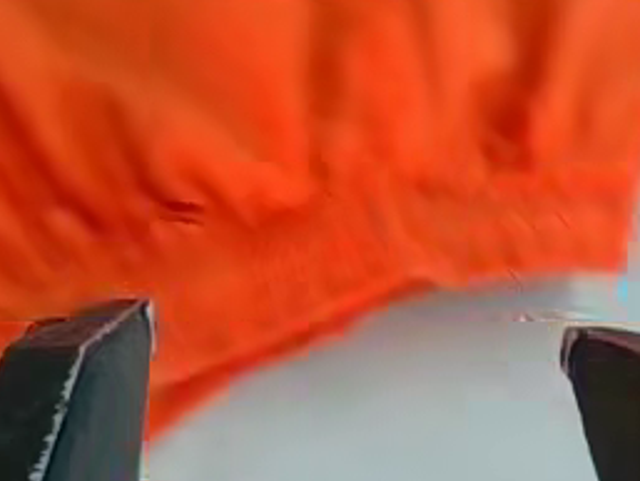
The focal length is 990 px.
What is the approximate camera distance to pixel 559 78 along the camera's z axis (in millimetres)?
285

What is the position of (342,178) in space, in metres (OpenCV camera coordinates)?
(0.005, -0.014, 0.233)

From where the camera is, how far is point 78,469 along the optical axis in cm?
6.8

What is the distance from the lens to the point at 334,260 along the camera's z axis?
22.5 centimetres

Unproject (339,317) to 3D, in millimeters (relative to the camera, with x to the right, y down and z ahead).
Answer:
(5, 18, 226)

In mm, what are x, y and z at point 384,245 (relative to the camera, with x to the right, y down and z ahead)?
(15, 1, 235)

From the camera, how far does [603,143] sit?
0.954 ft

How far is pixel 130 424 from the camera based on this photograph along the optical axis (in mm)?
87

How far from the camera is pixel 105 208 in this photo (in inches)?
7.61

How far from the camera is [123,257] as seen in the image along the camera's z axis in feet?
0.638

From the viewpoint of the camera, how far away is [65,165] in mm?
188

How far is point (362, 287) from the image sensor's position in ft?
0.744

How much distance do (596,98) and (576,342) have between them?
0.669ft
